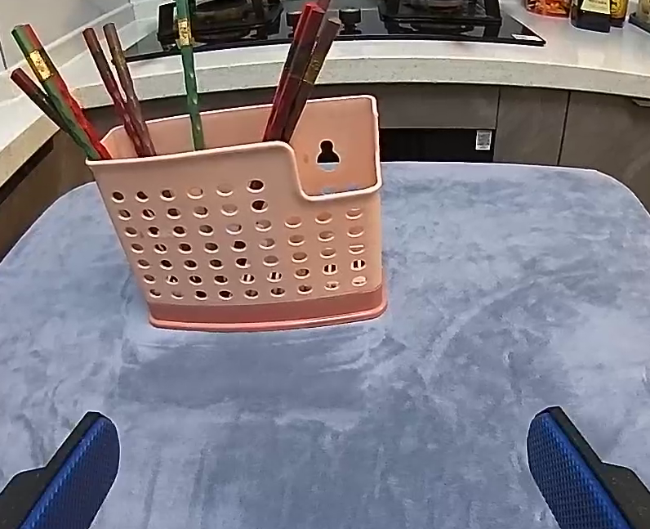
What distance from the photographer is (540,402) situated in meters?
0.291

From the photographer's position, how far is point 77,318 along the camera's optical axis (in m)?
0.391

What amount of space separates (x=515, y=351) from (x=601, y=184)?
28.3 centimetres

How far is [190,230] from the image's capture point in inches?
12.48

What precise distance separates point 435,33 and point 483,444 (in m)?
0.714

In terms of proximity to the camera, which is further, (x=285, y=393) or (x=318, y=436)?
(x=285, y=393)

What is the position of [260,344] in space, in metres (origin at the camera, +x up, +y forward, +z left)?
(-0.057, 0.355, 0.046)

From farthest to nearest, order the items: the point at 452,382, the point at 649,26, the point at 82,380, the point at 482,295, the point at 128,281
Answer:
the point at 649,26 > the point at 128,281 > the point at 482,295 > the point at 82,380 > the point at 452,382

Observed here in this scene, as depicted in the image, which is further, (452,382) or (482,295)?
(482,295)

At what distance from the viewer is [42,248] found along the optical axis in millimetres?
482

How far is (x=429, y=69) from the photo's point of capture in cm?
69.0

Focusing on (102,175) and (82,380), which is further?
(82,380)

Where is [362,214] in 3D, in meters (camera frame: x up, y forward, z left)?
(0.031, 0.314, -0.023)

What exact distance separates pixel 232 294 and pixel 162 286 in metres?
0.053

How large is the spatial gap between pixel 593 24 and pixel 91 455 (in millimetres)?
1136

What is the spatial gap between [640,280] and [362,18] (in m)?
0.726

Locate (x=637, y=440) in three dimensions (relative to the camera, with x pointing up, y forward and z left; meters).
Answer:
(-0.107, 0.256, -0.193)

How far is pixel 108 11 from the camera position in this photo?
1048 mm

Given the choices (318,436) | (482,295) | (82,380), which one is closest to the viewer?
(318,436)

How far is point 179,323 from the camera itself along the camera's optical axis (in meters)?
0.373

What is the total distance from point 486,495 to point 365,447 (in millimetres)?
76

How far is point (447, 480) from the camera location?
0.258 meters

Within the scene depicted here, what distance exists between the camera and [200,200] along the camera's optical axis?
0.986 ft
